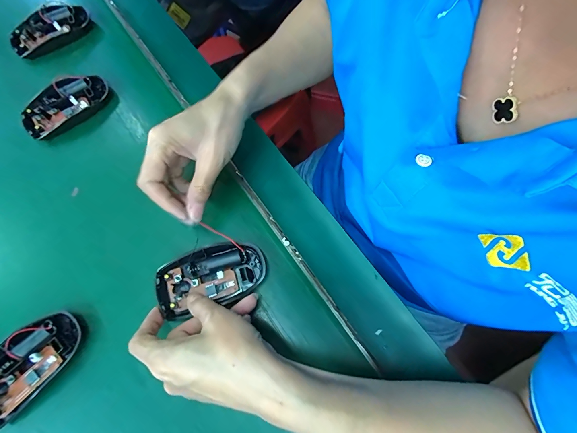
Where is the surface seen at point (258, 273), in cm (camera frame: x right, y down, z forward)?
(-3.0, 5.6, 30.4)

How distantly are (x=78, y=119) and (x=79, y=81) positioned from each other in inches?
1.94

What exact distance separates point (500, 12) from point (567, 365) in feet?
0.66

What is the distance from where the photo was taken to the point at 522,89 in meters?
0.14

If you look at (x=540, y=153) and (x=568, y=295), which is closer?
(x=540, y=153)

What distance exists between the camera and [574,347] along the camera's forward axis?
18.2 centimetres

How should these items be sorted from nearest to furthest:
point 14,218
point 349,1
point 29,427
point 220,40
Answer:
point 349,1 → point 29,427 → point 14,218 → point 220,40

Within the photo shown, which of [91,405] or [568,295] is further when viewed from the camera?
[91,405]

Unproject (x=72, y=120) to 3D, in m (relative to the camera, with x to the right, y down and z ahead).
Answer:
(-0.256, -0.113, 0.363)

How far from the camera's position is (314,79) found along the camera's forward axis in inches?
14.42

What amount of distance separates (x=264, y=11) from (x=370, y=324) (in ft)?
1.92

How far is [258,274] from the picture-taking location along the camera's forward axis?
0.30 metres

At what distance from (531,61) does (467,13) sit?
1.52 inches

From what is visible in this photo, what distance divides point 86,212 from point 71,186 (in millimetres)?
36

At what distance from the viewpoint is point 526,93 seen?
0.471 ft

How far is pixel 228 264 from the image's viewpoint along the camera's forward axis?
0.29 metres

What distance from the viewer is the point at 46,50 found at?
40.7 centimetres

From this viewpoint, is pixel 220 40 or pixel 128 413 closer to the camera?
pixel 128 413

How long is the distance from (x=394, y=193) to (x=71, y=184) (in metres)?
0.36

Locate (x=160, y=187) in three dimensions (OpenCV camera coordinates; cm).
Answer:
(-11.1, -2.5, 26.6)

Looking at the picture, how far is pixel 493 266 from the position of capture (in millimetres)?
193

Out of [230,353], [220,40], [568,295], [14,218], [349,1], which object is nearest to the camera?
[568,295]

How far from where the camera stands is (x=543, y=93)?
0.451 feet
